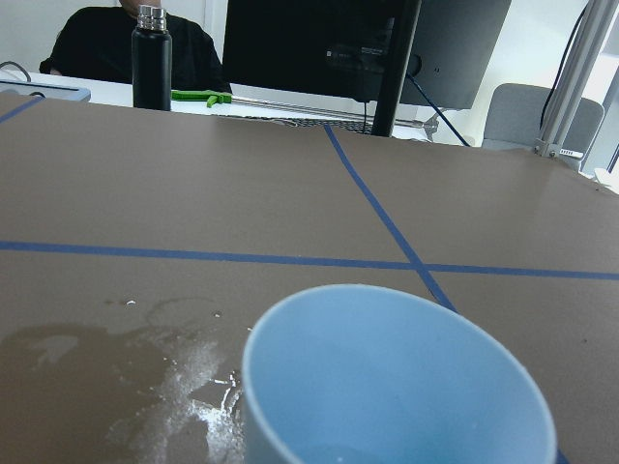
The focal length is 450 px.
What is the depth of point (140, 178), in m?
0.412
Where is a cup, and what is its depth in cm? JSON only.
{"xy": [364, 374], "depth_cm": 15.8}
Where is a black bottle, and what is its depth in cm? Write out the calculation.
Location: (151, 41)
Edges: (132, 58), (171, 58)
Size in the image = 171 - 132 = 39 px
Actual size ~ 6.9 cm
Depth = focal length * actual size / size in the image = 450 * 6.9 / 39 = 79.6 cm
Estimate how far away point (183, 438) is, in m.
0.181
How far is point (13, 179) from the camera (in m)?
0.368
